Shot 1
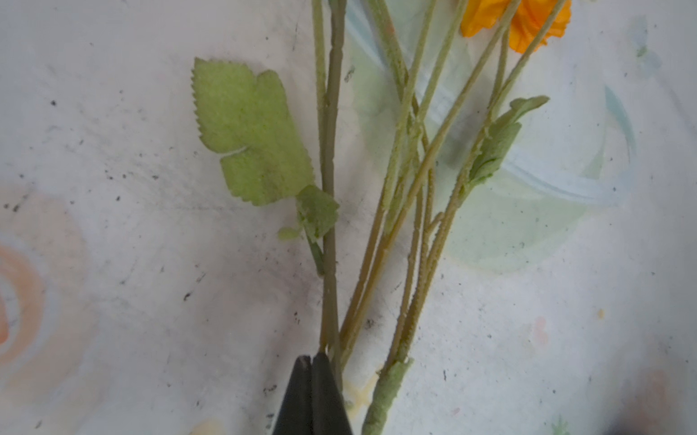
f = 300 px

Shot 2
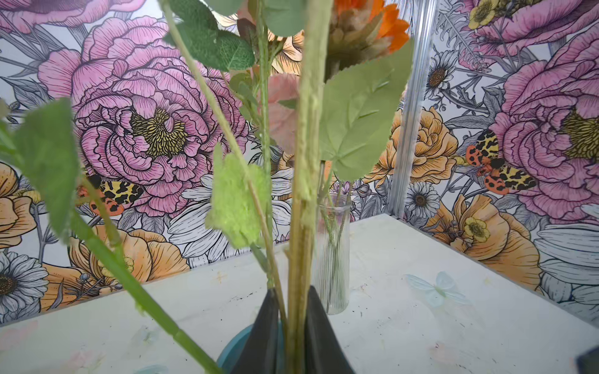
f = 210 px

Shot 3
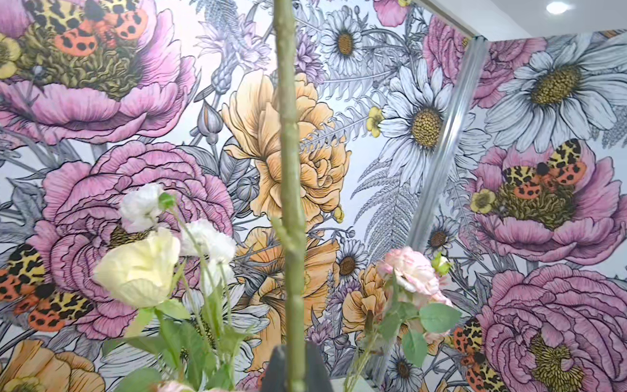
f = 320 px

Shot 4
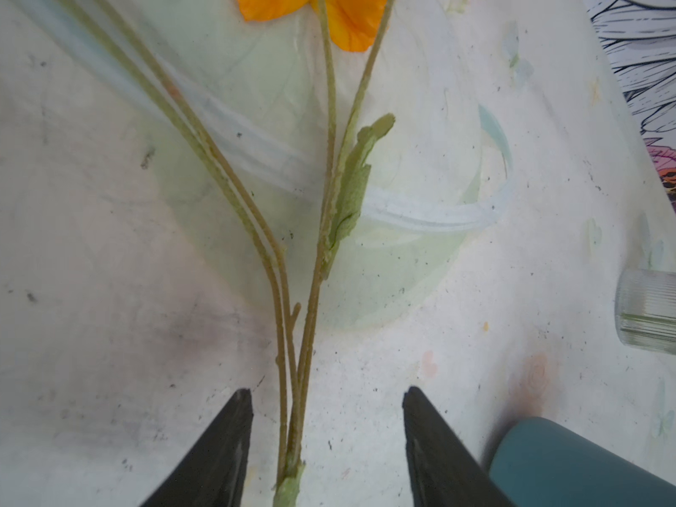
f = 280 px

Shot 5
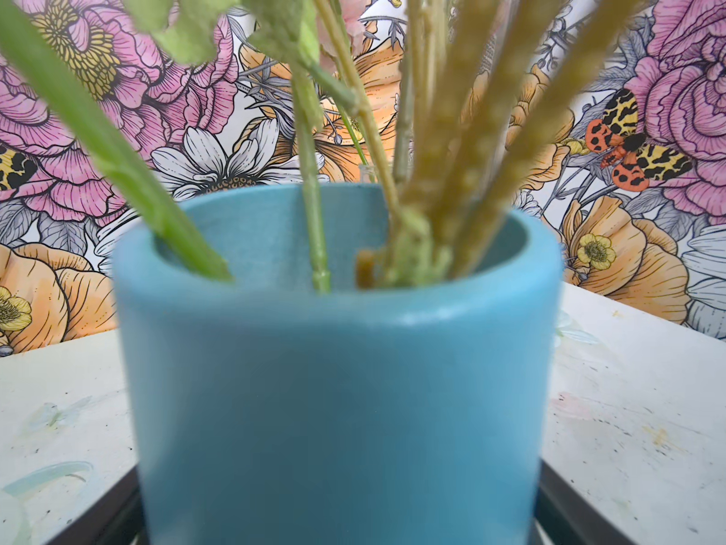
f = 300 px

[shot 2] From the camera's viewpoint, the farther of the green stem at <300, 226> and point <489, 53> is point <489, 53>.
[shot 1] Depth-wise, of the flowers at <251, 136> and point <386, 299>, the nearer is the flowers at <251, 136>.
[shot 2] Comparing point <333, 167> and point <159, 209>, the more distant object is point <159, 209>.
